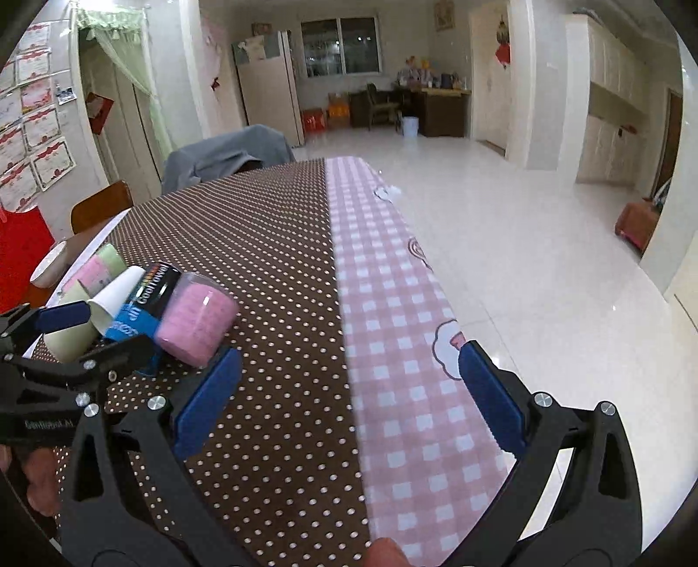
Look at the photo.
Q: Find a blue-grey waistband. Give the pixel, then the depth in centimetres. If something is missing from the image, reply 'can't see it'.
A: can't see it
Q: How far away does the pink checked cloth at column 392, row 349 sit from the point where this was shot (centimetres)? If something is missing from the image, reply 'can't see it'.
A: 21.4
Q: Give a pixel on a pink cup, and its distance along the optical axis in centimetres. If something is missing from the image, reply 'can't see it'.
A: column 196, row 322, 19.3 cm
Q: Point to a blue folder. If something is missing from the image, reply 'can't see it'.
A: can't see it
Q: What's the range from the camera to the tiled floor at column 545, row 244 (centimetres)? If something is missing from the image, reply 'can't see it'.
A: 140.7
